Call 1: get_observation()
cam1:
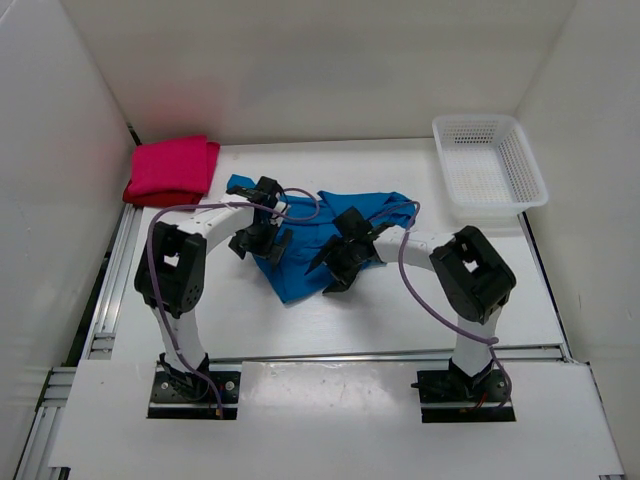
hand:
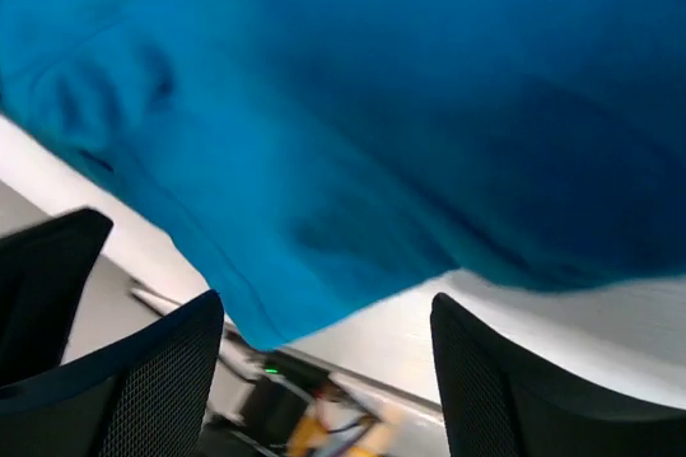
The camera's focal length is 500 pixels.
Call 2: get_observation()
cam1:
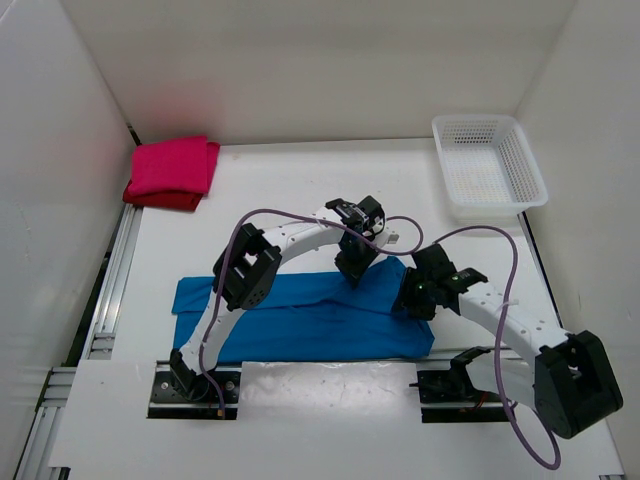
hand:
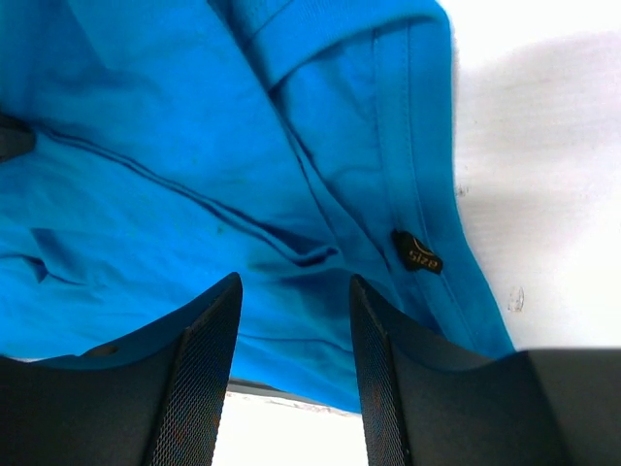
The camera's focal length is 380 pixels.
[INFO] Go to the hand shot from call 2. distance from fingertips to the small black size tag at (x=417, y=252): 4.8 centimetres
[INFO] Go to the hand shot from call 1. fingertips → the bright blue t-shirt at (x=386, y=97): 6.9 centimetres
